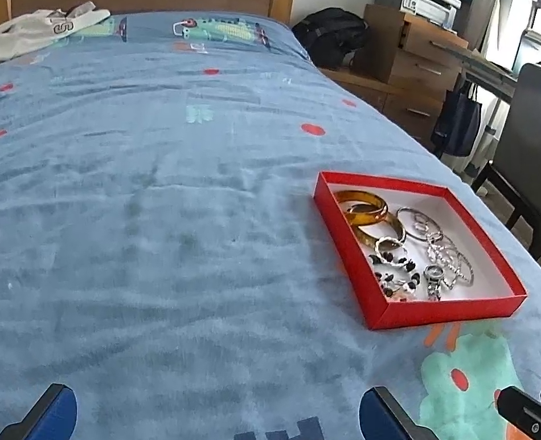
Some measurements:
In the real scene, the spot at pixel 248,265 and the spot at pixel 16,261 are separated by 21.8 cm, point to point.
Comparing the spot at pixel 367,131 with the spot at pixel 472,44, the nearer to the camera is the spot at pixel 367,131.
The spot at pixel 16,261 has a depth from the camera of 26.1 cm.
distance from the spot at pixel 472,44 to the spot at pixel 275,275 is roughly 210.8 cm
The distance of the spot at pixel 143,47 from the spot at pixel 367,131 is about 83.6 cm.
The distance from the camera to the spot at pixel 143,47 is 106.5 cm.
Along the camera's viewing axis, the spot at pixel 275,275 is 30.1 cm out.
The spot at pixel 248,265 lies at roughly 30.6 cm from the camera.
